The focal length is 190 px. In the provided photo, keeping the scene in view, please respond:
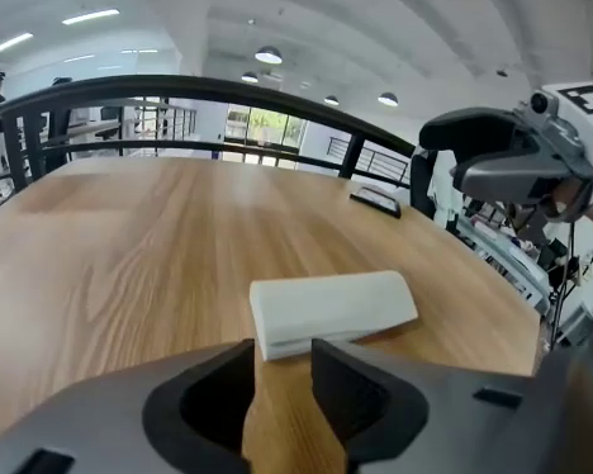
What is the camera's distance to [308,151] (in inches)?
252.71

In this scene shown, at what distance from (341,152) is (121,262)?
7.40 metres

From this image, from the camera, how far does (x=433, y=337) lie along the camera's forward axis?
0.17 metres

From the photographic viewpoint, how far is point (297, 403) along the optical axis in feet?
0.33

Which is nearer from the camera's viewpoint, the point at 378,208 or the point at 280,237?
the point at 280,237

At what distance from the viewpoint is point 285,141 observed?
6.06 m

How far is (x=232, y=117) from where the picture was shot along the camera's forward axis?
17.096 ft

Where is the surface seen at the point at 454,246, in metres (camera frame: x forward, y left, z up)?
(0.459, -0.443, -0.023)

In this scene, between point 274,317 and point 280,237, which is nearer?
point 274,317

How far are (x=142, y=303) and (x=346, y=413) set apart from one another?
6.45 inches

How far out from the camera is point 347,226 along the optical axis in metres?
0.36

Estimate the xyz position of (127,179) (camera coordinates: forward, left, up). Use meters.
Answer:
(0.310, 0.353, 0.126)

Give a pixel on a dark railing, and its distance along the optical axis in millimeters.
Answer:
(194, 91), 500 millimeters

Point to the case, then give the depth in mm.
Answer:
(332, 308), 150 mm

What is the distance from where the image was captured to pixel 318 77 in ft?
16.58

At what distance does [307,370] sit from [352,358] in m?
0.07

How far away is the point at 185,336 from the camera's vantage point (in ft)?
0.39

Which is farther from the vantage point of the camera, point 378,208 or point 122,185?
point 378,208

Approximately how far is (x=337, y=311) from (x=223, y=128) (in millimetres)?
6691
